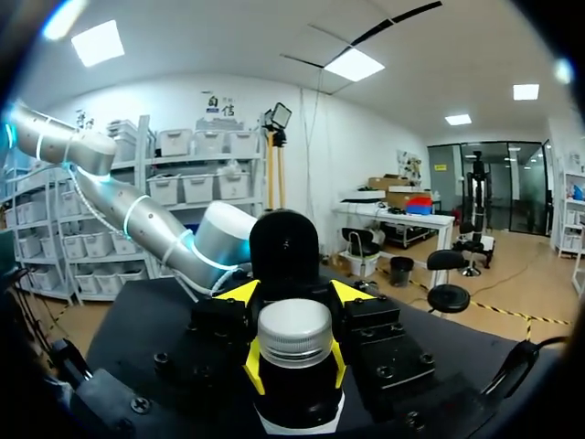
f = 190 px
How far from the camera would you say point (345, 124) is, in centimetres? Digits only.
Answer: 263
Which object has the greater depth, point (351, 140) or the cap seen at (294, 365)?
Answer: point (351, 140)
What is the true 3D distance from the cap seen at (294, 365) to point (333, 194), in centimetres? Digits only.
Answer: 266
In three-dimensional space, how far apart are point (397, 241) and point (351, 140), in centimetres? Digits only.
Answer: 174
